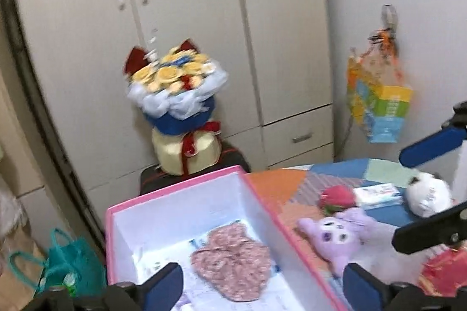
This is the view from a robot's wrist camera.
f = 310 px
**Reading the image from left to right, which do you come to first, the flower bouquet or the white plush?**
the flower bouquet

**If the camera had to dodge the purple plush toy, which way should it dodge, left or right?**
left

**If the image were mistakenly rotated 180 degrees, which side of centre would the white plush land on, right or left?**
left

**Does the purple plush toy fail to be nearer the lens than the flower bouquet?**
no

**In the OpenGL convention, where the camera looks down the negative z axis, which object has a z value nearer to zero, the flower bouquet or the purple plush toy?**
the purple plush toy

